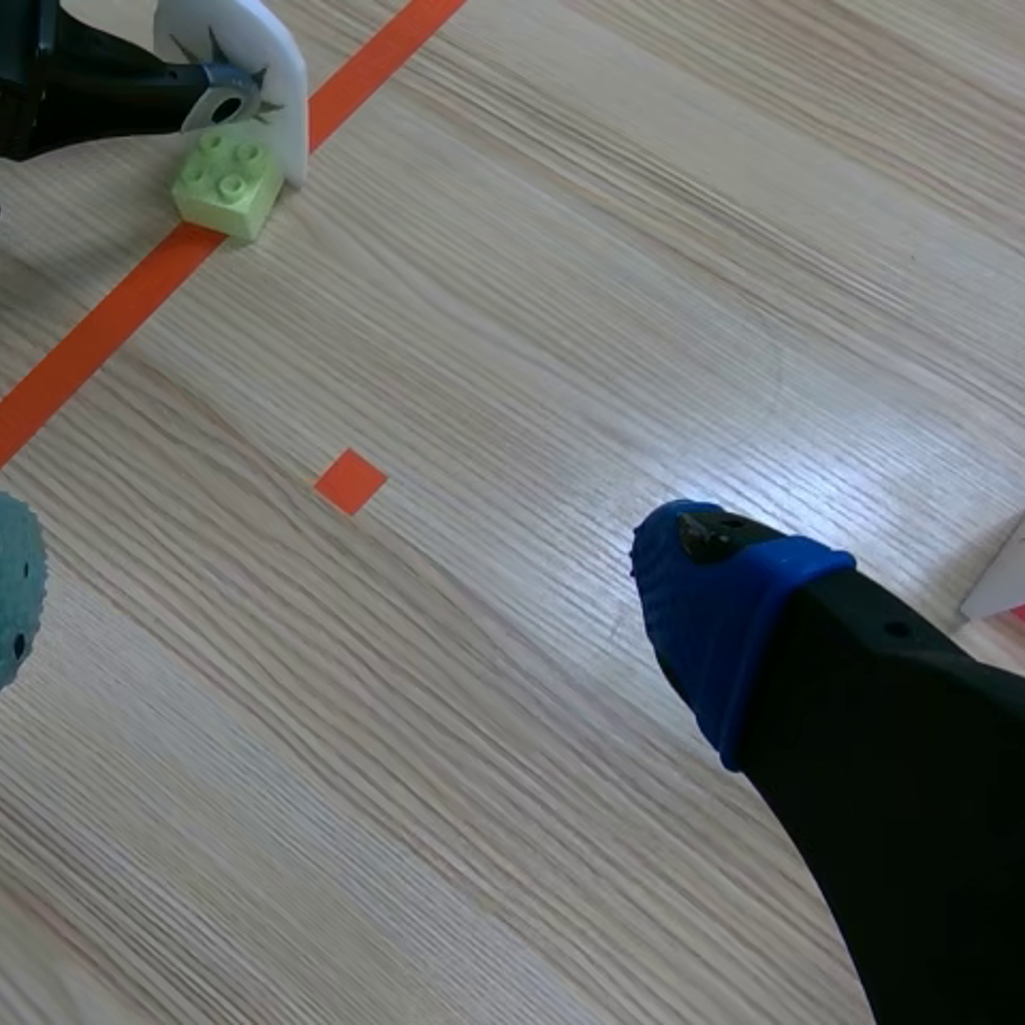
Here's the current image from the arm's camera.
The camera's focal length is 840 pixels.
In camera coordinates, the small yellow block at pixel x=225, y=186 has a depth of 32cm.
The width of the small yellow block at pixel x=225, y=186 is 4cm.
